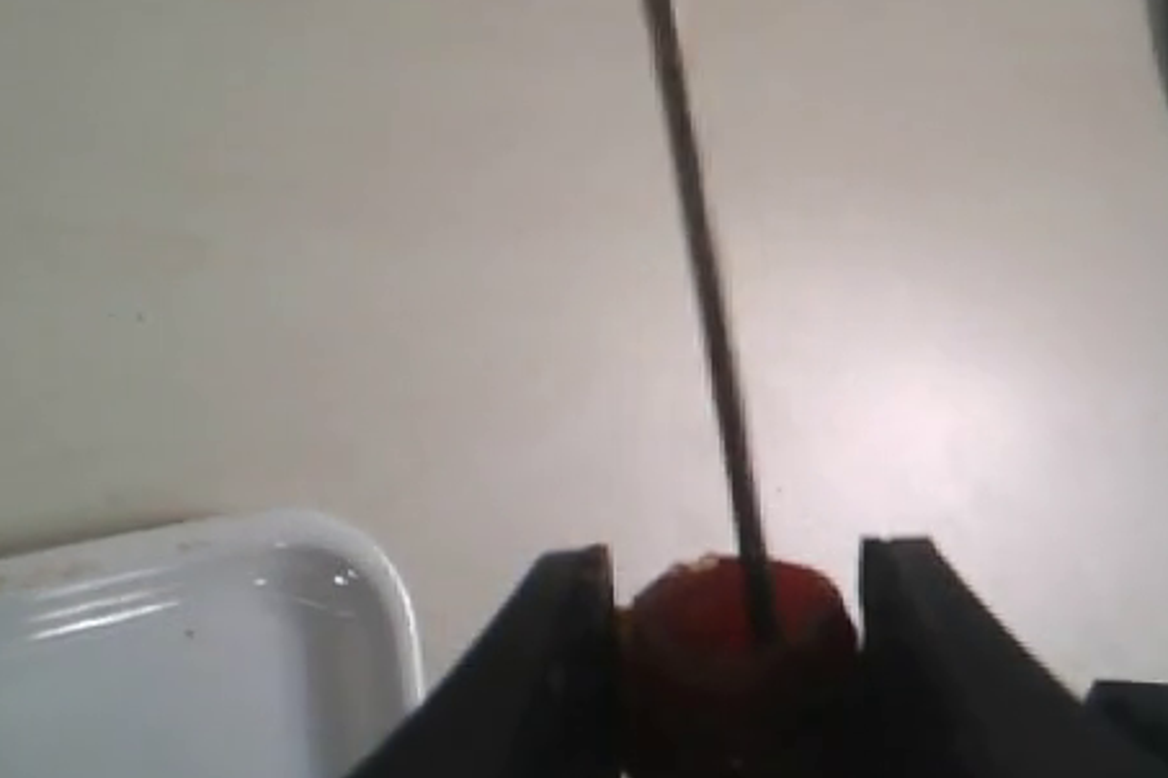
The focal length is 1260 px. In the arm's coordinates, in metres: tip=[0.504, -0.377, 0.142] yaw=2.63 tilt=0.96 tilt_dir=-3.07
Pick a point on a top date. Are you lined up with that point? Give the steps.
Top date: at (746, 709)
Where the gripper would land, going straight down: (732, 638)
Offset right in the picture ~ -0.008 m
Offset up in the picture ~ -0.004 m
Picture right, in the arm's axes = (cos(yaw), sin(yaw)) = (cos(2.63), sin(2.63)) = (-0.872, 0.490)
Picture up, in the arm's axes = (-sin(yaw), cos(yaw)) = (-0.490, -0.872)
Move = offset right * picture right + offset up * picture up = -0.008 * (-0.872, 0.490) + (-0.004) * (-0.490, -0.872) = (0.009, 0.000) m
New position = tip + move = (0.504, -0.377) + (0.009, 0.000) = (0.513, -0.377) m
Length of the move = sqrt(0.009**2 + 0.000**2) = 0.009 m
Lined up (within 0.02 m)? 0.009 < 0.02, so yes
